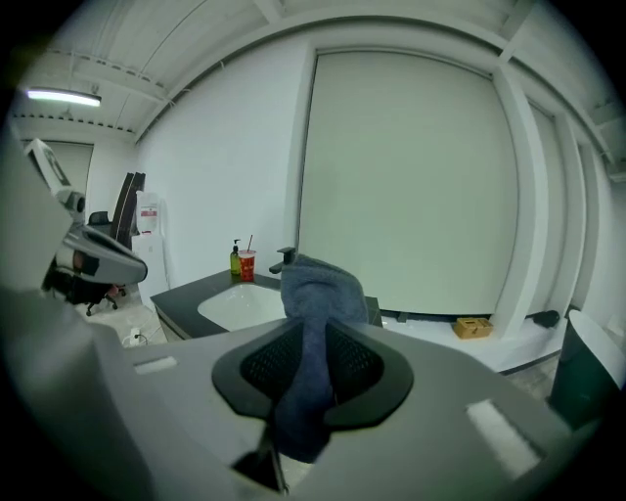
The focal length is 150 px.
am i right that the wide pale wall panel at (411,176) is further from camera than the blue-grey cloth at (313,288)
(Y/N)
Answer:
Y
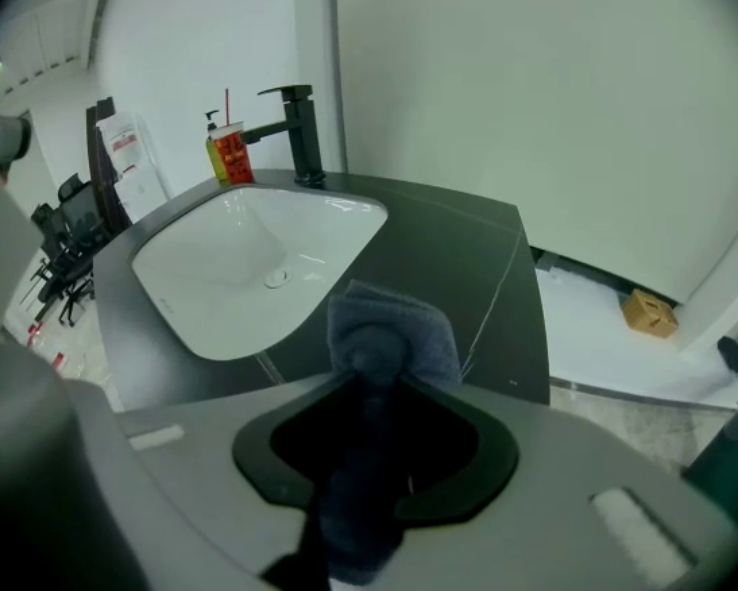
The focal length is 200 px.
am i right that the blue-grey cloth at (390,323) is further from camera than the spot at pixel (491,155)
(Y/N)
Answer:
N
